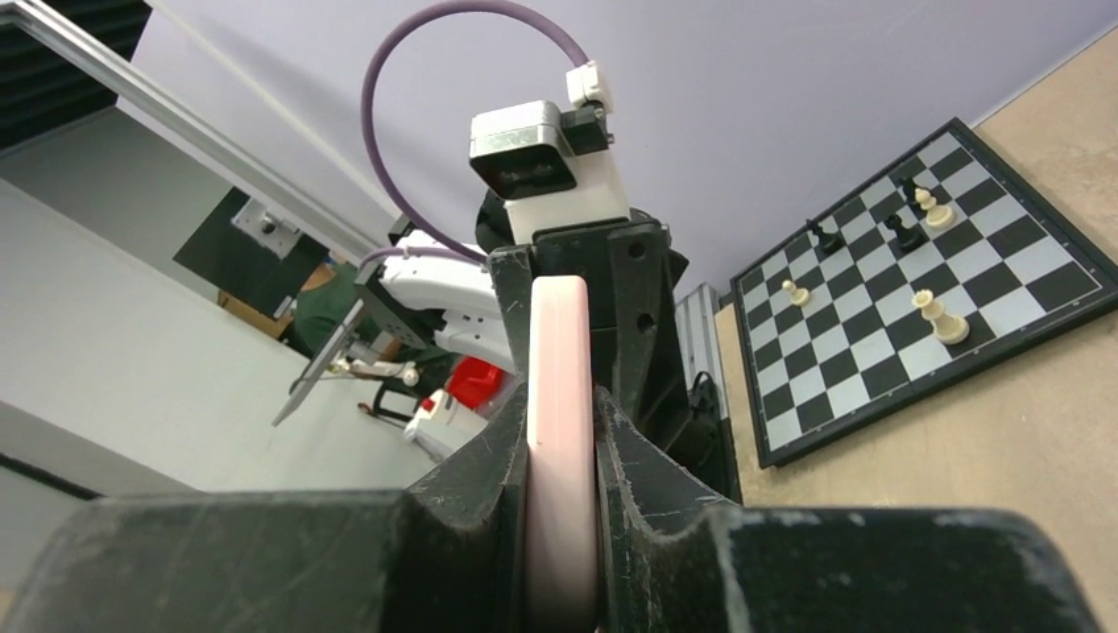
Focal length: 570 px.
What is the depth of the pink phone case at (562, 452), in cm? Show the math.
True size ≈ 1.1 cm
Edge pixels: (529, 452), (592, 452)
Apparent size = 592 - 529 = 63 px
Distance = focal length × true size / apparent size = 570 × 1.1 / 63 = 10.0 cm
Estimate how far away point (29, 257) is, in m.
2.610
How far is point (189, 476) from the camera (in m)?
2.383
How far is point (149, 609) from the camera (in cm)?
3.0
